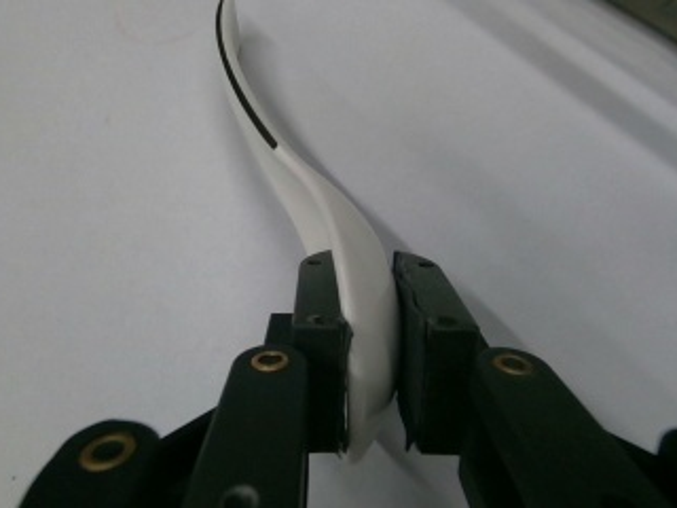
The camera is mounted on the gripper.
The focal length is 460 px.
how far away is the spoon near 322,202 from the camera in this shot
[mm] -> Relative to the camera, the spoon near 322,202 sits at a depth of 99 millimeters.
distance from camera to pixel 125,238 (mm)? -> Pixel 125,238 appears at a camera distance of 131 millimeters.
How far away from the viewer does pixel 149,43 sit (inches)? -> Pixel 149,43 is at a depth of 6.1 inches.
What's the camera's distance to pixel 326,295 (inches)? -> Measured from the camera, pixel 326,295 is 3.3 inches away.
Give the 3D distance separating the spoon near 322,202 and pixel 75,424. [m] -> The straight-line distance between the spoon near 322,202 and pixel 75,424 is 0.085 meters.
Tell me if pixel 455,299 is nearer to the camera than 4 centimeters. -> no
